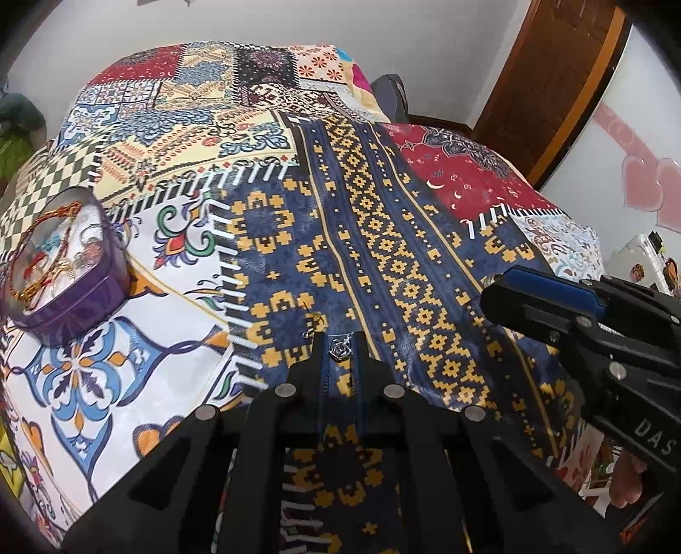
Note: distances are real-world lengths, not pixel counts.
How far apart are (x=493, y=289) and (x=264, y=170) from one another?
150 millimetres

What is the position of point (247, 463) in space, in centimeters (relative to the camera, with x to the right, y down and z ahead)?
(-2.3, 4.6, 4.8)

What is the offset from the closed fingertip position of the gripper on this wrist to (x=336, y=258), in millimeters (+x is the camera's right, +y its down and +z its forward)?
(-3, -44, 27)

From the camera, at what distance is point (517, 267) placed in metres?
0.10

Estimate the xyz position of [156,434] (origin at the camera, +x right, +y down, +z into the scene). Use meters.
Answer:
(-0.082, 0.071, 0.078)

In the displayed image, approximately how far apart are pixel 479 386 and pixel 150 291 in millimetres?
182

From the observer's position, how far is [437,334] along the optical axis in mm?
134

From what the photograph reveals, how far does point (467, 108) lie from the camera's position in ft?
5.27

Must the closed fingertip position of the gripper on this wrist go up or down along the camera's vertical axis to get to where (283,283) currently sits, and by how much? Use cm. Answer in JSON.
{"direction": "up", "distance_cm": 3.0}

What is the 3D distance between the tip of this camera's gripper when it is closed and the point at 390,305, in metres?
0.04

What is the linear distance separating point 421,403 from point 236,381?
3.11 inches

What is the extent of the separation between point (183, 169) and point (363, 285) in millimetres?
142

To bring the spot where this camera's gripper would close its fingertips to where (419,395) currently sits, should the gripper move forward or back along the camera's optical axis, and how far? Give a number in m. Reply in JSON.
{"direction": "back", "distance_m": 0.055}

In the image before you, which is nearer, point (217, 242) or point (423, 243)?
point (217, 242)

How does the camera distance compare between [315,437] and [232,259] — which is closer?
[315,437]

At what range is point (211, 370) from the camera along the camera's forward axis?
10.3 cm

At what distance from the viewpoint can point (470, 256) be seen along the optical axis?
0.489 ft

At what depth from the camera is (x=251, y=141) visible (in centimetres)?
16.5

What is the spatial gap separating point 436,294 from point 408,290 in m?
0.02

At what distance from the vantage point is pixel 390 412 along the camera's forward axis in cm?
7.2

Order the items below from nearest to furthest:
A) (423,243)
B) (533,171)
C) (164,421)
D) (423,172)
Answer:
(164,421) < (423,243) < (423,172) < (533,171)

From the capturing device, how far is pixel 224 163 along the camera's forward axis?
0.489 feet

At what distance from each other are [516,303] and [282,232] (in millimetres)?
132

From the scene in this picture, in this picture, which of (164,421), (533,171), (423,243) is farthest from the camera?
(533,171)

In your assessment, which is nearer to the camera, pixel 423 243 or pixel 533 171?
pixel 423 243

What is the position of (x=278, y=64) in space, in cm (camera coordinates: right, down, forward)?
(-14.6, -48.7, 44.8)

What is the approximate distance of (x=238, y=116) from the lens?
0.19 m
